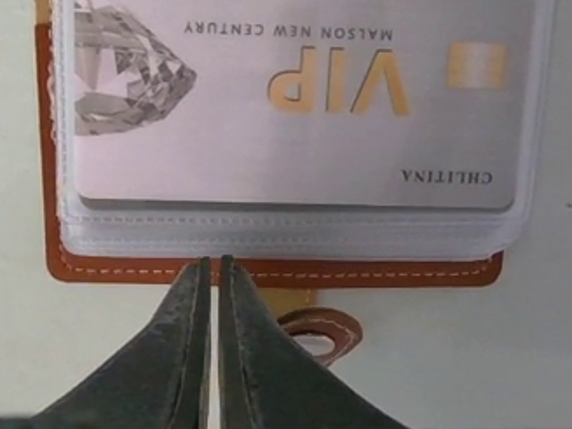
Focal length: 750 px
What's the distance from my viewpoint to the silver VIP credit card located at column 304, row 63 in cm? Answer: 13.9 cm
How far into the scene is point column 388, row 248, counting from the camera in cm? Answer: 15.7 cm
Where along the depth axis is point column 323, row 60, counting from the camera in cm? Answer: 13.9 cm
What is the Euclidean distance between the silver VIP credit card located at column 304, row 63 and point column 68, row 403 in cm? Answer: 8.0 cm
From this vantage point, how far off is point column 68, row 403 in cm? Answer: 8.0 cm
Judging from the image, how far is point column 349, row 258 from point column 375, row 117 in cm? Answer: 3.4 cm
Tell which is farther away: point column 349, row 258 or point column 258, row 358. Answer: point column 349, row 258
